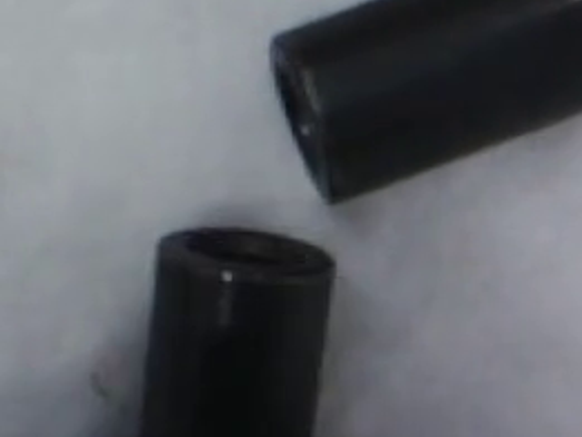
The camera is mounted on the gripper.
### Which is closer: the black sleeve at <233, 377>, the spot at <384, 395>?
The black sleeve at <233, 377>.

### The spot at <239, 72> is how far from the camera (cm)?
11.5 cm.

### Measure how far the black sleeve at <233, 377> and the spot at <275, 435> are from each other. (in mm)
8 mm.

